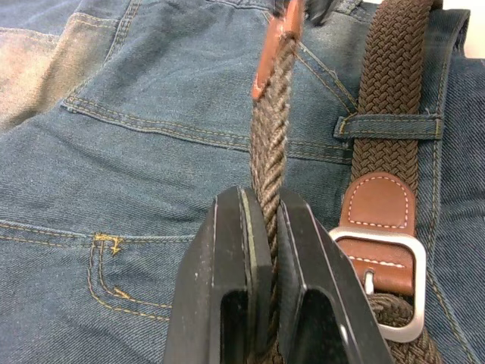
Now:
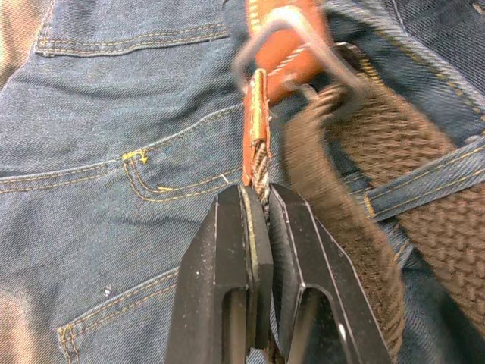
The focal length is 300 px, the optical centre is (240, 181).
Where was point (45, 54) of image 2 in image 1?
[68, 108]
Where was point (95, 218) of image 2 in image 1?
[32, 293]
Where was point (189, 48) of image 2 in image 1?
[205, 149]
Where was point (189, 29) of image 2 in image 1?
[211, 132]
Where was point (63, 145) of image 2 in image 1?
[39, 199]
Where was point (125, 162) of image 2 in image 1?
[94, 243]
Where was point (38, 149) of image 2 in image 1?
[12, 194]
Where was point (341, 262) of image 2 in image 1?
on the gripper
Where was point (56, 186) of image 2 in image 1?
[9, 239]
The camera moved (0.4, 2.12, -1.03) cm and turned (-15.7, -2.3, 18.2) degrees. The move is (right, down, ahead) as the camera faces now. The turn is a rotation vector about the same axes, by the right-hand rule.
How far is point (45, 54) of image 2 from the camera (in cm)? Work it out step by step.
Match in image 1: (68, 108)
Lens distortion: small
Without the rotation = (68, 108) rotated by (15.7, 2.3, -18.2) degrees = (42, 79)
Disparity in y = 79 - 54 = 25 px
Pixels from centre = 79 - 181 = -102 px
Depth = (focal length * move down - pixels from centre * move ahead) / disparity = (300 * 2.12 - (-102) * (-1.03)) / 25 = (636 - 105.06) / 25 = 530.94 / 25 = 21.2 cm
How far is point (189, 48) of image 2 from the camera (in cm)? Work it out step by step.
Match in image 1: (205, 149)
Lens distortion: small
Without the rotation = (205, 149) rotated by (15.7, 2.3, -18.2) degrees = (193, 75)
Disparity in y = 75 - 48 = 27 px
Pixels from centre = 75 - 181 = -106 px
Depth = (focal length * move down - pixels from centre * move ahead) / disparity = (300 * 2.12 - (-106) * (-1.03)) / 27 = (636 - 109.18) / 27 = 526.82 / 27 = 19.5 cm
